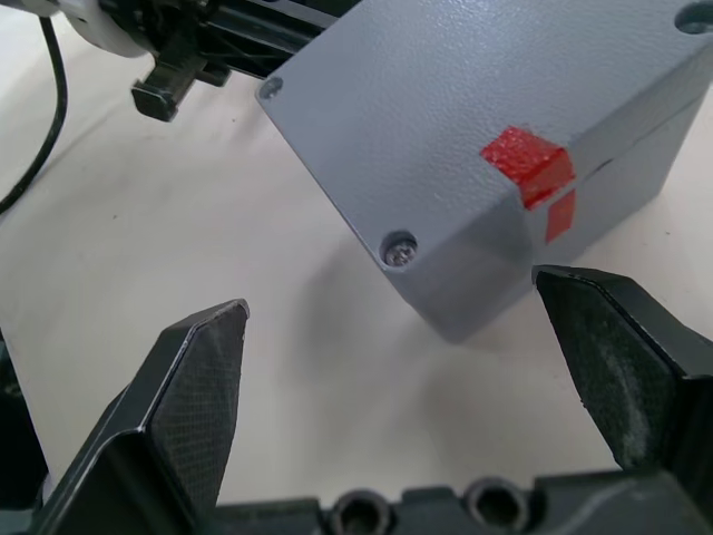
From the lens, the lid at <446, 100> is about ninety millimetres away.
The distance of the surface at <388, 163> from the surface at <475, 117> is about nineteen millimetres.
The surface at <410, 206> has a depth from the camera of eighty-four millimetres.
